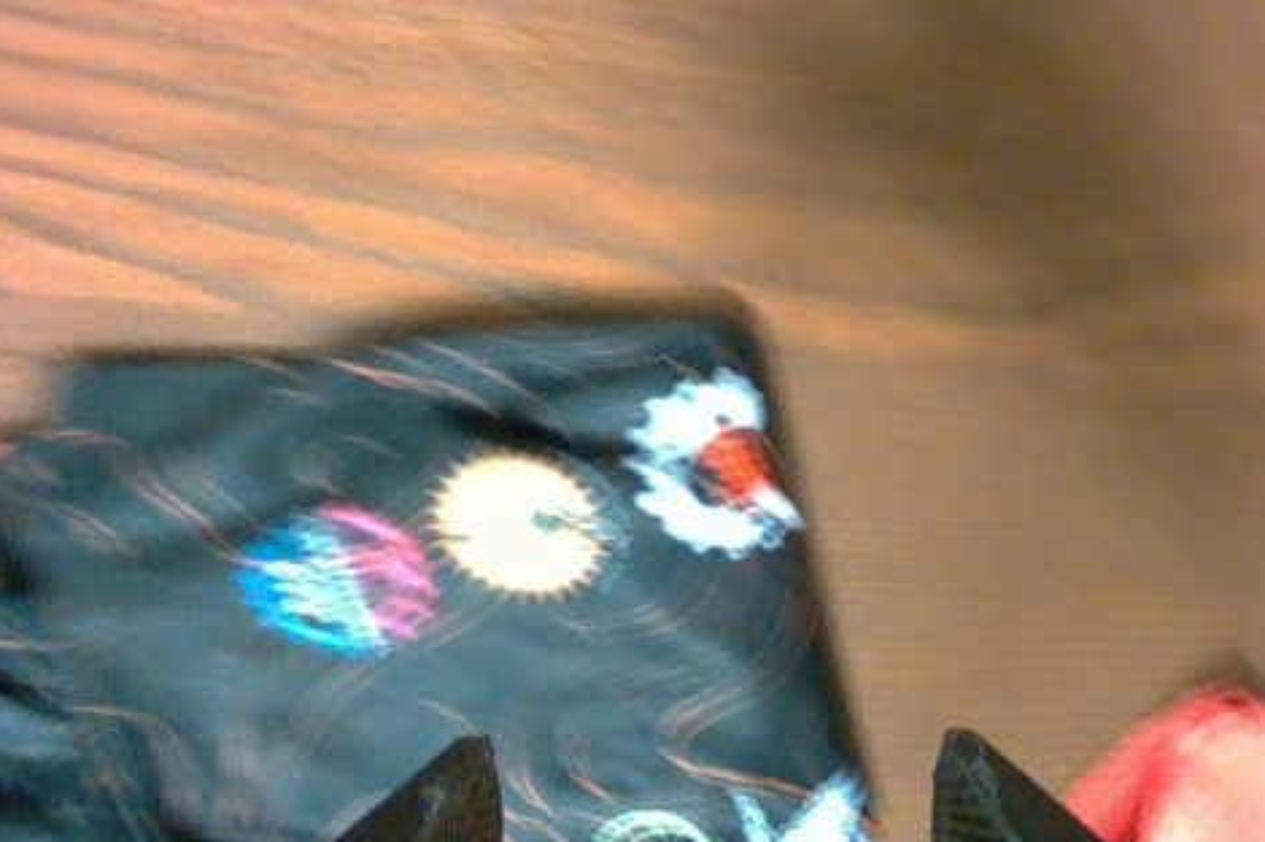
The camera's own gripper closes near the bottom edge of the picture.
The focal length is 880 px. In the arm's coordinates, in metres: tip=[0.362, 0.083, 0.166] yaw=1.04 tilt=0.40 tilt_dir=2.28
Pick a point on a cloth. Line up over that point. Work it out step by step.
Cloth: at (316, 562)
Where the gripper would land: (636, 568)
Error right in the picture ≈ -0.092 m
Error up in the picture ≈ 0.003 m
Picture right, in the arm's axes = (cos(yaw), sin(yaw)) = (cos(1.04), sin(1.04)) = (0.506, 0.862)
Picture up, in the arm's axes = (-sin(yaw), cos(yaw)) = (-0.862, 0.506)
Move = error right × picture right + error up × picture up = -0.092 × (0.506, 0.862) + 0.003 × (-0.862, 0.506) = (-0.049, -0.078) m
Target = tip + move = (0.362, 0.083) + (-0.049, -0.078) = (0.313, 0.005) m
Length of the move = √((-0.049)² + (-0.078)²) = 0.092 m
Lined up before the move (within 0.02 m)? 0.092 ≥ 0.02, so no
